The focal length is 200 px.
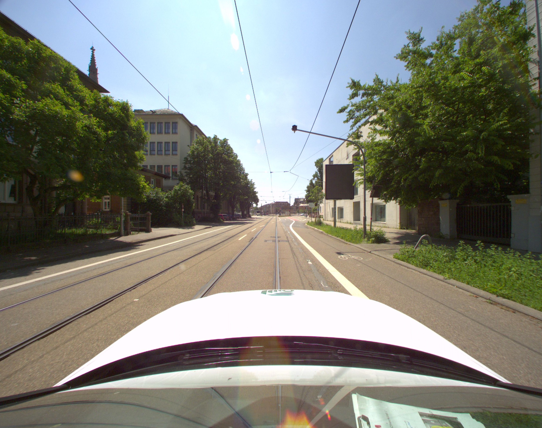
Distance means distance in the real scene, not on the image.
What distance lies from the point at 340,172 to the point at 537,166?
11.6 m

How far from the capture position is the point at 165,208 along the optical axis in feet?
79.7

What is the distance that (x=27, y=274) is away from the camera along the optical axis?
5825 millimetres

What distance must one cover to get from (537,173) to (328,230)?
11.7m

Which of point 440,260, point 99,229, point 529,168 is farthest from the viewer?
point 99,229

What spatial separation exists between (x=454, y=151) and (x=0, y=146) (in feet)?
54.2

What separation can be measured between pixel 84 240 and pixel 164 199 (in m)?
14.8

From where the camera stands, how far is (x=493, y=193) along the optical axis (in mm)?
10838

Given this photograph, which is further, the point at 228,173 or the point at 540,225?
the point at 228,173

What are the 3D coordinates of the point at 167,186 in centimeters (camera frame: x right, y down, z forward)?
(-1970, -466, 3712)

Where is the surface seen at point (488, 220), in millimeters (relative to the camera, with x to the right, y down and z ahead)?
(11825, 407, 11227)

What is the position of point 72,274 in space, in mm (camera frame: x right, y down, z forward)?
(-5483, 1645, 5485)

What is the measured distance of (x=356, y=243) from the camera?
416 inches

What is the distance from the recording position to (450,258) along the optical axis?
5942 millimetres

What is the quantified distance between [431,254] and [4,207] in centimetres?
2285

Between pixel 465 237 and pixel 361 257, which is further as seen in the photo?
pixel 465 237

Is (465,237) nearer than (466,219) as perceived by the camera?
Yes

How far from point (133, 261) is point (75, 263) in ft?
7.82

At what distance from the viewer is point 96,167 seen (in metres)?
11.1

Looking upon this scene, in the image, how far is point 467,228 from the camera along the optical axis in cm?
1125

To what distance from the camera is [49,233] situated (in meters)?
11.7

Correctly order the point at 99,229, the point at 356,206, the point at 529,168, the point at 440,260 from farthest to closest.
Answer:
the point at 356,206, the point at 99,229, the point at 529,168, the point at 440,260

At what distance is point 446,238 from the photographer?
34.6 ft
